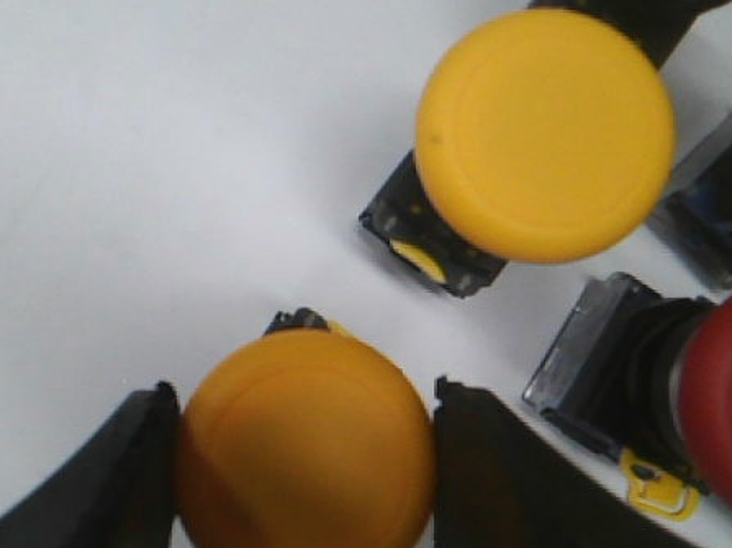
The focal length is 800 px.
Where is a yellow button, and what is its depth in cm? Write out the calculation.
Pixel: (547, 136)
Endpoints: (416, 136), (673, 136)
Span in pixels = 673 − 416 = 257 px
True span ≈ 3.8 cm
Depth = focal length × true span ÷ span in pixels = 800 × 3.8 ÷ 257 = 11.8 cm
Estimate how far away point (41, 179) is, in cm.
19.3
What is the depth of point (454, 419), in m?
0.115
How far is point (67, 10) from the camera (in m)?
0.197
